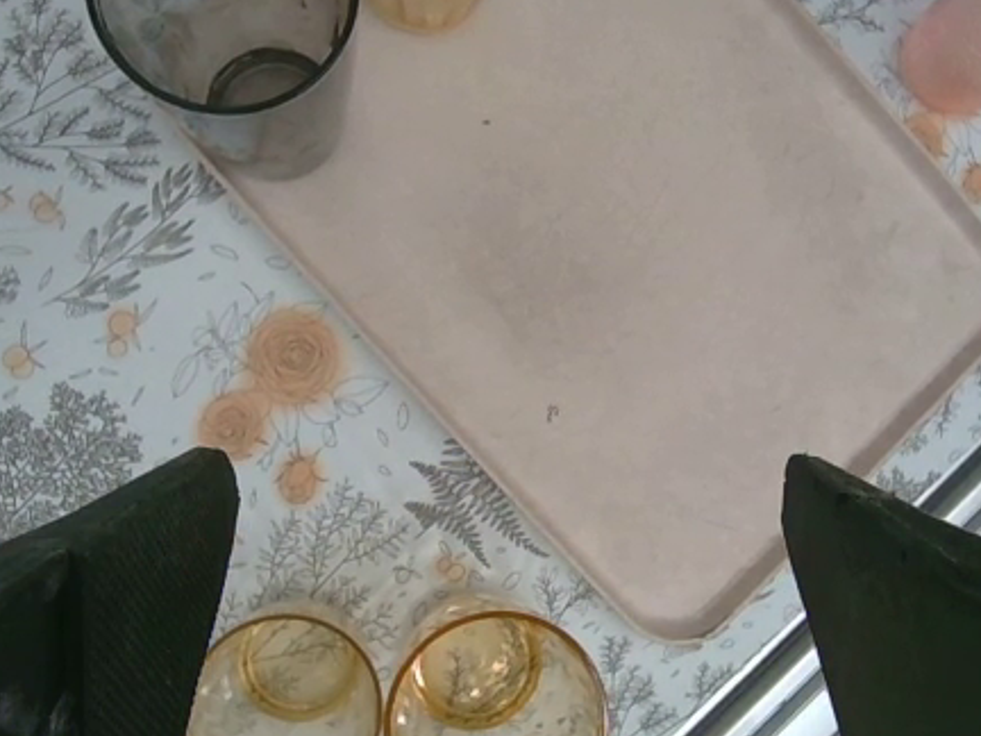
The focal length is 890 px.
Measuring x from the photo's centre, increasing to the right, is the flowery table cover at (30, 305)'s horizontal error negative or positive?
Negative
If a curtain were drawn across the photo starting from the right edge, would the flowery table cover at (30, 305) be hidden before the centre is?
No
